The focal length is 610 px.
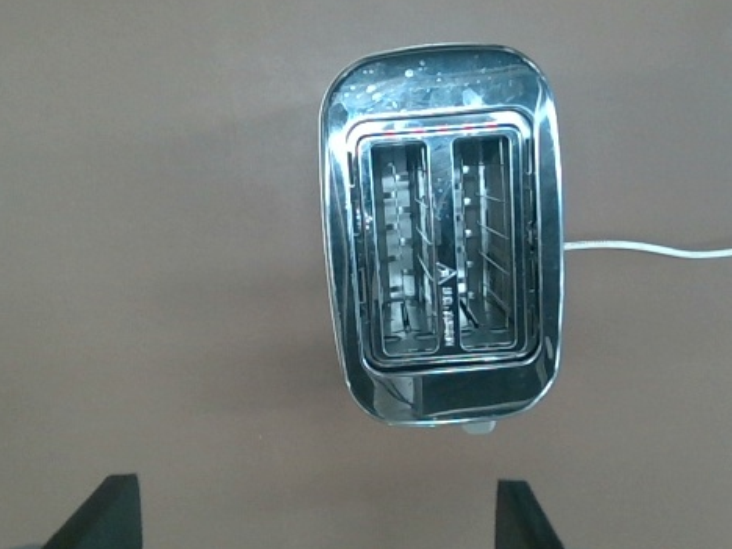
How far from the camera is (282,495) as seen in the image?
622mm

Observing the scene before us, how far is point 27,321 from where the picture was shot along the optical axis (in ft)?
1.93

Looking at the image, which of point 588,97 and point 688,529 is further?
point 688,529

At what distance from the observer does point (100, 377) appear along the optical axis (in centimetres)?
60.0

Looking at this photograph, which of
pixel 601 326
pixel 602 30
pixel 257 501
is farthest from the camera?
pixel 257 501

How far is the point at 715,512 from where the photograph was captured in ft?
2.04

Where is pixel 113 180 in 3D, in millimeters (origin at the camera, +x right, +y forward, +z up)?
(-237, 565, 88)

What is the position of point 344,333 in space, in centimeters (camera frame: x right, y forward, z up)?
(-1.4, 40.4, -4.0)

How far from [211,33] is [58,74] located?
5.77 inches

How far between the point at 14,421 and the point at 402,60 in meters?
0.53

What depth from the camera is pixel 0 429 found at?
610mm

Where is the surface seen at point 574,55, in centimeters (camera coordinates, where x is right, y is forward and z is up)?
(18.7, 54.1, 19.7)

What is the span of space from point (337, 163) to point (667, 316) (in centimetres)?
38.5

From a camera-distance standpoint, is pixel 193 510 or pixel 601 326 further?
pixel 193 510

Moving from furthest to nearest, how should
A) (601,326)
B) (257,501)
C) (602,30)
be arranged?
1. (257,501)
2. (601,326)
3. (602,30)

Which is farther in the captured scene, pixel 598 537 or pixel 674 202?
pixel 598 537

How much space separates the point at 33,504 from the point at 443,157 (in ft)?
1.84

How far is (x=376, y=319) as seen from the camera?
402mm

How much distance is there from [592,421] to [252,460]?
344mm

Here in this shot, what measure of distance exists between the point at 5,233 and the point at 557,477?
1.952 ft

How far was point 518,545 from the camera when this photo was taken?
0.419 ft

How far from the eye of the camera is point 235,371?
0.60m

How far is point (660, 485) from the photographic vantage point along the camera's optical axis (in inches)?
24.22
